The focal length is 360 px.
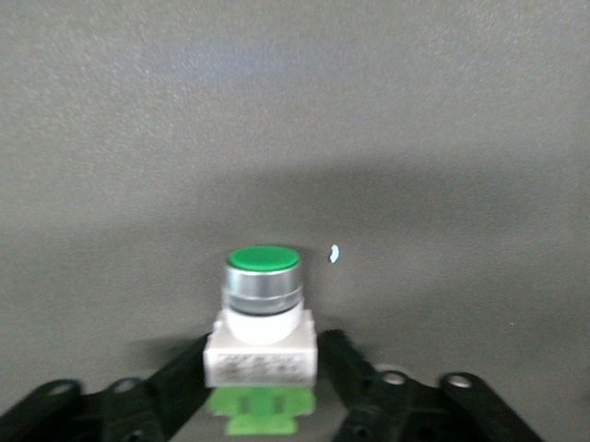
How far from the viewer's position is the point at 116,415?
0.327ft

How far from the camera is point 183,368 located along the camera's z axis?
0.401 feet

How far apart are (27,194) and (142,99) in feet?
0.186

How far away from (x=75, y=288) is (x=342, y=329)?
10.9cm

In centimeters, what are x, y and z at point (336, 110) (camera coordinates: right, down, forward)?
(1.4, -4.1, 12.9)

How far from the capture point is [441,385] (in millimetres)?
105

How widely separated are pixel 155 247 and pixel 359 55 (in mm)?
104

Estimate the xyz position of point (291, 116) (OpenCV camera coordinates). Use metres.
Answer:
(-0.002, -0.039, 0.129)

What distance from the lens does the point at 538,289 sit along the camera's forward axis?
150 mm

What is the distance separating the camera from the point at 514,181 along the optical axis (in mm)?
138

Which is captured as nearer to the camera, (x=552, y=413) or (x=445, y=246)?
(x=445, y=246)

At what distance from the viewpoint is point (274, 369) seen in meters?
0.120

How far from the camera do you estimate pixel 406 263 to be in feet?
0.474

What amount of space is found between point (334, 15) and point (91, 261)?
0.128m

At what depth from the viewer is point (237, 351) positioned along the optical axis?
11.9cm

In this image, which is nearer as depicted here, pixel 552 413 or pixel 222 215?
pixel 222 215

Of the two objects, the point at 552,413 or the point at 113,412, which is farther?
the point at 552,413

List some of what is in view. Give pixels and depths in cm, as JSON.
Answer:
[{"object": "green button", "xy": [263, 318], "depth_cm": 11.9}]
